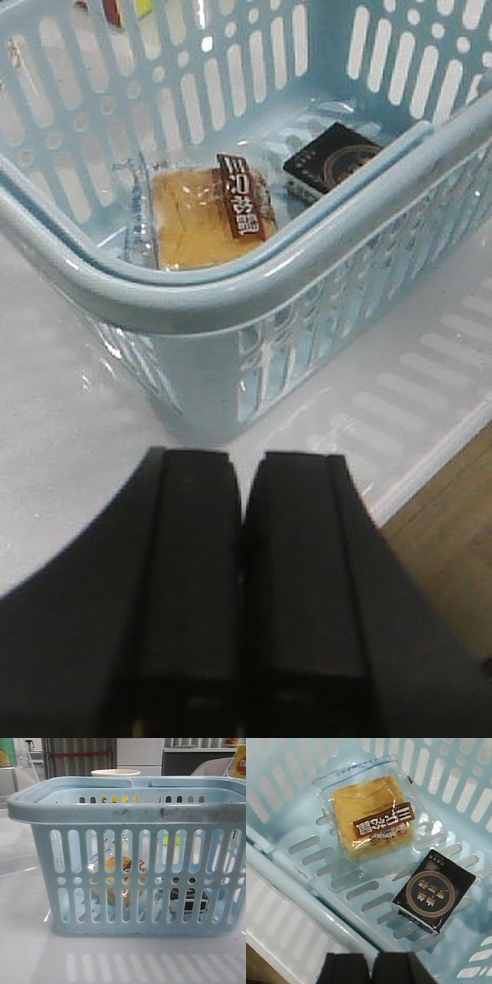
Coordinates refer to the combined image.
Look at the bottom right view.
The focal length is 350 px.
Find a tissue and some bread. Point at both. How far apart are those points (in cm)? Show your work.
Tissue: pixel (434, 890), depth ≈ 35.3 cm
Bread: pixel (373, 826), depth ≈ 35.7 cm
Gap across the image ≈ 8.9 cm
Depth gap = 35.7 - 35.3 = 0.4 cm
Distance = √(gap across the image² + depth gap²) = √(8.9² + 0.4²) = 8.9 cm
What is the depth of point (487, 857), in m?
0.39
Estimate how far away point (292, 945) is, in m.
0.37
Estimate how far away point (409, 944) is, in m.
0.36
